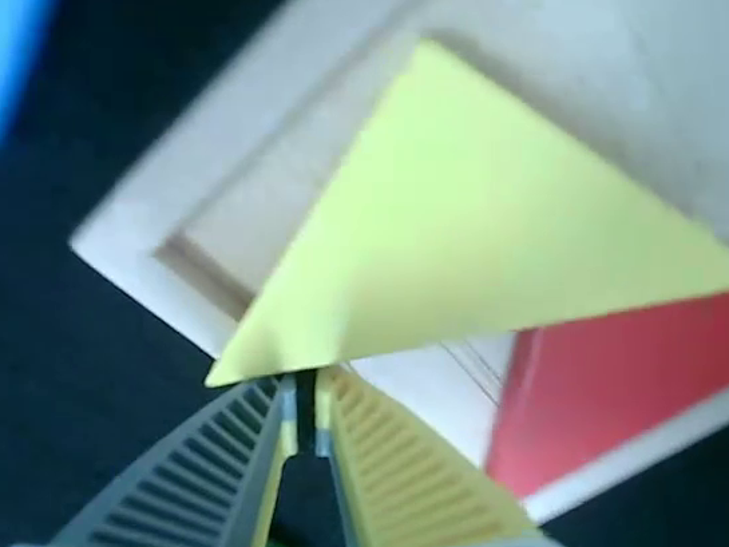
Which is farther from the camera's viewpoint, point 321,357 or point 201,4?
point 321,357

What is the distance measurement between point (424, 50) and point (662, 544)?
5.67 inches

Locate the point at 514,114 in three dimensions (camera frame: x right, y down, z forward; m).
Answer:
(0.023, -0.025, 0.097)

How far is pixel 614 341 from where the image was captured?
121 millimetres

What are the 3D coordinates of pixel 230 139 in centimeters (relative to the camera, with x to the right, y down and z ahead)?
(-2.1, -2.1, 9.5)

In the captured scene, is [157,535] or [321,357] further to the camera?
[321,357]

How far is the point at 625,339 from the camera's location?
121mm

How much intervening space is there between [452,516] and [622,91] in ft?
0.227

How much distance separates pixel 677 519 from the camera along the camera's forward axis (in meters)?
0.157

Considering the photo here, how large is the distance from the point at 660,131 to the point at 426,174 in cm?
3.8

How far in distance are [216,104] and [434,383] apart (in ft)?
0.235

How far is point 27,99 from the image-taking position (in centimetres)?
9.0

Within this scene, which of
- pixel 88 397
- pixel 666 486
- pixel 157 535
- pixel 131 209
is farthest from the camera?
pixel 666 486

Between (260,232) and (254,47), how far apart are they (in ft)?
0.102

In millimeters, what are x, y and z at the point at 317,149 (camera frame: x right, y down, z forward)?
(-8, -20, 98)

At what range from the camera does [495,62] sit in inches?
3.67

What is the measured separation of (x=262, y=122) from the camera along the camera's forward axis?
0.307ft

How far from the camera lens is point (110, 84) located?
0.090 m

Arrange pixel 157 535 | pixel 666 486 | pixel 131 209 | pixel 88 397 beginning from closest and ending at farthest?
pixel 157 535 → pixel 131 209 → pixel 88 397 → pixel 666 486

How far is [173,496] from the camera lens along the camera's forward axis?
8.5 centimetres

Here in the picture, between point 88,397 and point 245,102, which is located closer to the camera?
point 245,102

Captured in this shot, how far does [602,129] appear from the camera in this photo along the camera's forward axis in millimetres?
101

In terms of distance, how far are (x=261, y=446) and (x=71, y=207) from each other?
1.99 inches
